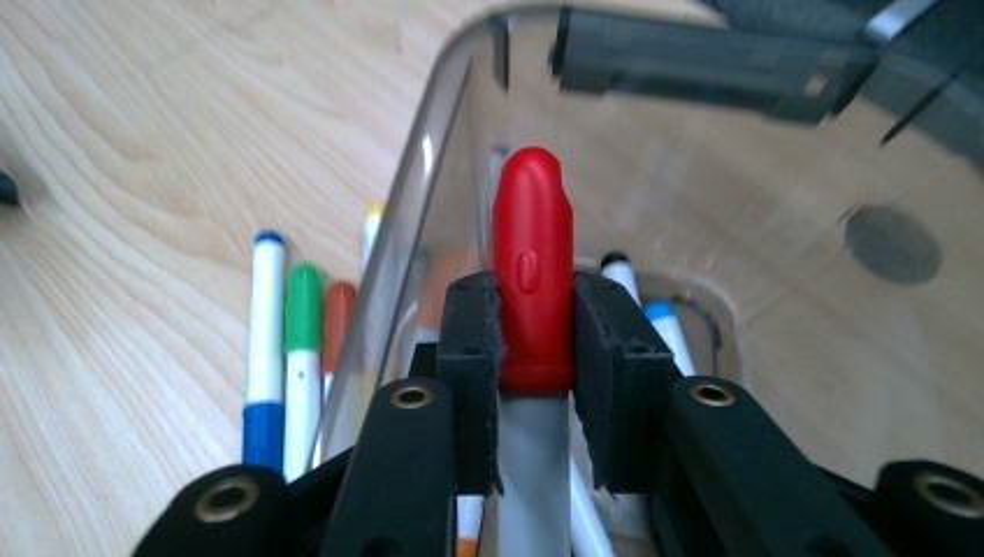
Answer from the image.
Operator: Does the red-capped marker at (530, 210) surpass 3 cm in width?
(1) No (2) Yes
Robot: 1
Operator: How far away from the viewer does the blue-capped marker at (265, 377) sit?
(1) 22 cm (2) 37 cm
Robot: 1
